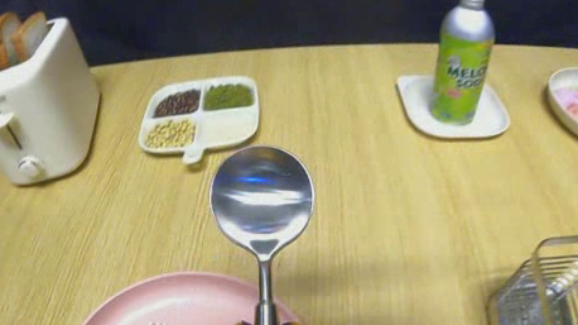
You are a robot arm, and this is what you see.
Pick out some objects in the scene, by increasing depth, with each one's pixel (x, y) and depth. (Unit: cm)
- bread slice: [25, 41], 42.5 cm
- white divided tray: [220, 129], 52.4 cm

